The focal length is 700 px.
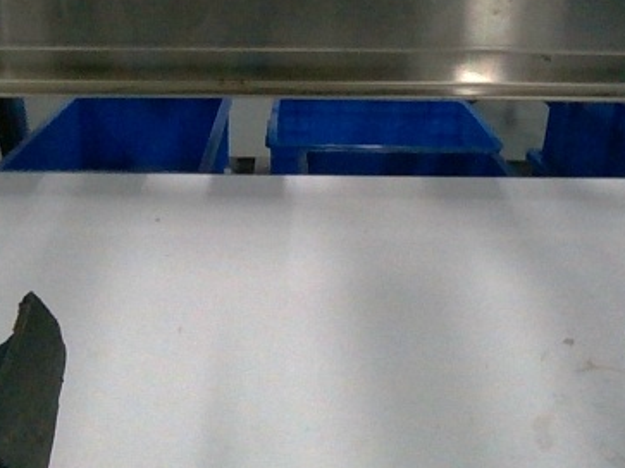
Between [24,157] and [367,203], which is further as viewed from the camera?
[24,157]

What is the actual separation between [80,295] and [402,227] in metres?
0.214

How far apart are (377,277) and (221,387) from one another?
5.02 inches

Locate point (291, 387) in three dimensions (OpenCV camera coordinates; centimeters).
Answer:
(-1.0, 7.8, 36.2)

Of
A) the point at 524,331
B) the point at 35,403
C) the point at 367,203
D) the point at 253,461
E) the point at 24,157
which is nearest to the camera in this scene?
the point at 35,403

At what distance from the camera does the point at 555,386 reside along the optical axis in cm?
36.9

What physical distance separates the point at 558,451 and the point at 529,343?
72mm

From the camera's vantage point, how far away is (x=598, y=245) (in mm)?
474

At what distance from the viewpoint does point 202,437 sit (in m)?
0.334

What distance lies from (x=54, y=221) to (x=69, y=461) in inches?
7.91

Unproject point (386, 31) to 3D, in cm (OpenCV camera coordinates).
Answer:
(4.7, -12.8, 43.2)

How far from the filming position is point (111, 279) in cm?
42.7

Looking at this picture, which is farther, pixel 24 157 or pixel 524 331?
pixel 24 157

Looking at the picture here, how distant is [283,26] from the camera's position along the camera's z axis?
0.426 m

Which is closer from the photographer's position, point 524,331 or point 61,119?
point 524,331

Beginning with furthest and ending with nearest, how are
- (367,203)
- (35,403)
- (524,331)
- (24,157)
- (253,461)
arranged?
(24,157)
(367,203)
(524,331)
(253,461)
(35,403)

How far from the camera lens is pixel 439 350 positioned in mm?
388

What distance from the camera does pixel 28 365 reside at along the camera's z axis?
0.282ft

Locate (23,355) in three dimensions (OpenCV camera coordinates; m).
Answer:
(-0.035, 0.015, 0.086)

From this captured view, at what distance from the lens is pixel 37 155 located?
1.154 m

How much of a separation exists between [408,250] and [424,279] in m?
0.030

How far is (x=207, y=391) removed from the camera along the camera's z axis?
357 millimetres

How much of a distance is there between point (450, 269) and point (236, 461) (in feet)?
0.628
